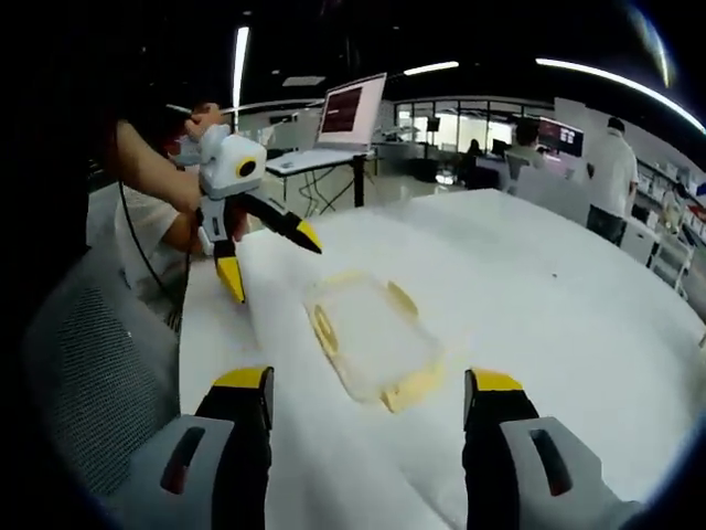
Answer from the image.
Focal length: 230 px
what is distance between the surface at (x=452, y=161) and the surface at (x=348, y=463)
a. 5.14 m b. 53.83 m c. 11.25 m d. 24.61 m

a.

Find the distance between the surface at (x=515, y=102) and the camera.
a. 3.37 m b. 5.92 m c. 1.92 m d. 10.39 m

a.

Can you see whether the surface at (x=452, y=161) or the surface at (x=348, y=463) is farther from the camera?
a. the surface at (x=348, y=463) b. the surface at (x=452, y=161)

b.

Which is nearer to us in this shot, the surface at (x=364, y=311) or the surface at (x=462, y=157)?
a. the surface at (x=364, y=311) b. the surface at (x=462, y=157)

a.

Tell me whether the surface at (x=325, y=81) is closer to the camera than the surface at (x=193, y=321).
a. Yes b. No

b.

